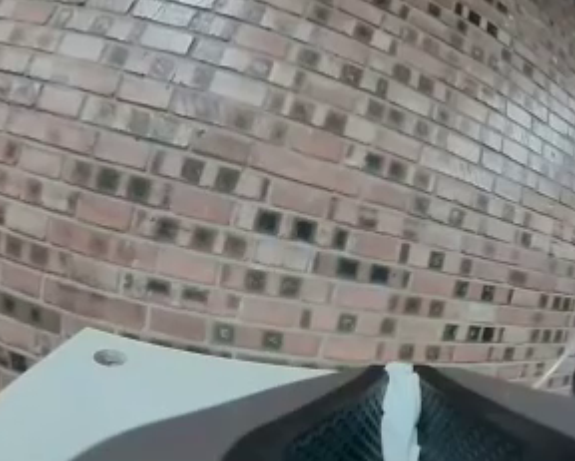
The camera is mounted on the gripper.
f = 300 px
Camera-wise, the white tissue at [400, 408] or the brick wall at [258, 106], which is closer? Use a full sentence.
Between the white tissue at [400, 408] and the brick wall at [258, 106], the lens is nearest to the white tissue.
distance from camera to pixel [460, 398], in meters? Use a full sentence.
Pixel [460, 398] sits 0.074m from the camera.
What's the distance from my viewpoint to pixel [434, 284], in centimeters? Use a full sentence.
The camera sees pixel [434, 284] at a depth of 65.6cm.
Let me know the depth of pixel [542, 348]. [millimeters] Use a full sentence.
Pixel [542, 348] sits 702mm from the camera.
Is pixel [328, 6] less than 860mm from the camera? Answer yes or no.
yes
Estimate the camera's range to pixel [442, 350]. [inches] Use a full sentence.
Relative to the camera, pixel [442, 350] sits at a depth of 26.2in.
